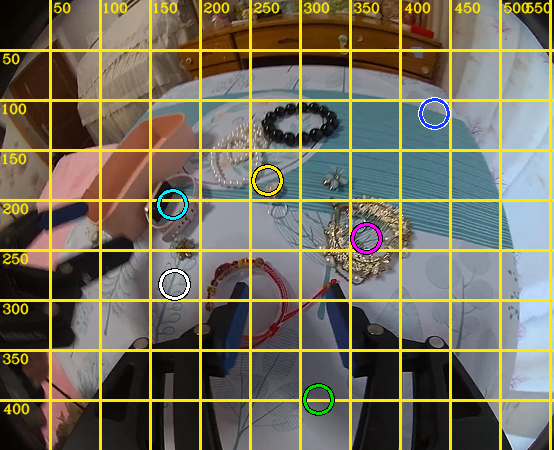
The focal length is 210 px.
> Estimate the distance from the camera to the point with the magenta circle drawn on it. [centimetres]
16.3
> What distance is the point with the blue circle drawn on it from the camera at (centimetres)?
23.1
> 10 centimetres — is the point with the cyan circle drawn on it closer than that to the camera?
No
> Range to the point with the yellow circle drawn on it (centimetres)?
20.2
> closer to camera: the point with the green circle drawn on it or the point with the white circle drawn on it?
point with the green circle drawn on it
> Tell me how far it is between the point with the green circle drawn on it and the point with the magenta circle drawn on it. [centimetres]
12.9
